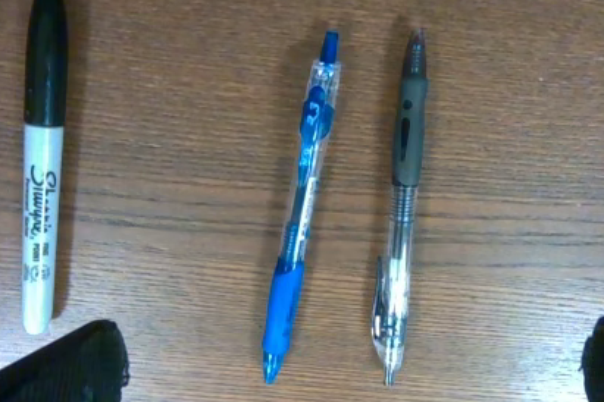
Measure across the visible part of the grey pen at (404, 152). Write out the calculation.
True span ≈ 14.3 cm
Edge pixels: (384, 380), (416, 29)
Span in the image = √((416 - 384)² + (380 - 29)²) = 352 px
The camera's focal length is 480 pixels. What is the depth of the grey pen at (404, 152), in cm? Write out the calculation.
Depth = focal length × true span / span in the image = 480 × 14.3 / 352 = 19.5 cm
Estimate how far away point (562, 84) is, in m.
0.184
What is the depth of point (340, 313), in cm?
20.1
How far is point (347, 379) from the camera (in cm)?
20.8
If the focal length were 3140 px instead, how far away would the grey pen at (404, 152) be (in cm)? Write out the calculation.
Depth = focal length × true span / span in the image = 3140 × 14.3 / 352 = 127.6 cm
